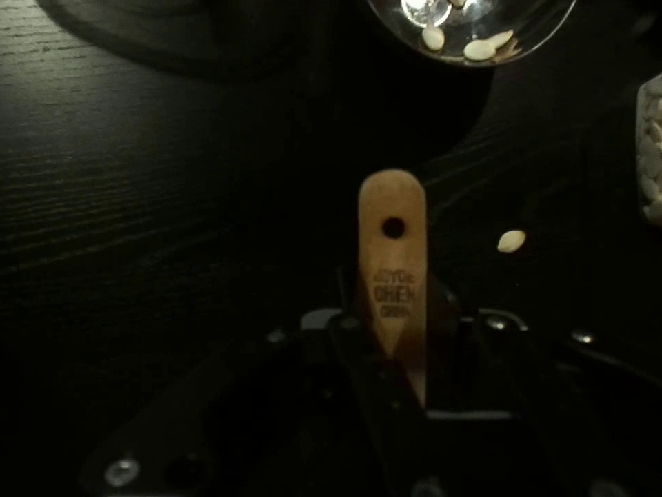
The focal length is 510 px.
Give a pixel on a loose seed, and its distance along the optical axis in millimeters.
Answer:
(511,241), 326 millimeters

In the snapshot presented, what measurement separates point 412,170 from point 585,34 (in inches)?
5.66

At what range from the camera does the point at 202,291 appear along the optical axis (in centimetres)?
29.3

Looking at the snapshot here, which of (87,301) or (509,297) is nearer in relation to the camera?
(87,301)

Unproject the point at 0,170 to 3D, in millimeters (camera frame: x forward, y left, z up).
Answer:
(273, 186, 44)

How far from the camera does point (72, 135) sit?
0.280 m

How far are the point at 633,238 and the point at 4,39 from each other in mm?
399

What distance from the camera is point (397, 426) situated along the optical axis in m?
0.085

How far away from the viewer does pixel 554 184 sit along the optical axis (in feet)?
1.086

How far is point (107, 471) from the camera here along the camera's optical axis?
7.8 cm

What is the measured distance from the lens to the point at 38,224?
27.7cm

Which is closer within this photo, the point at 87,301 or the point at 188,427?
the point at 188,427

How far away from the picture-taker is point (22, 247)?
276 mm

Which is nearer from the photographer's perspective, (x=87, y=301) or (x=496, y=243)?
(x=87, y=301)

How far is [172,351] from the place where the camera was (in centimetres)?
29.1

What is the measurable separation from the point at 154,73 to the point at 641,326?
341 mm

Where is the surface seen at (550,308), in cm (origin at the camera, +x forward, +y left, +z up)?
(33.0, -13.8, -3.8)

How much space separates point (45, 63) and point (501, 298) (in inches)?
11.98
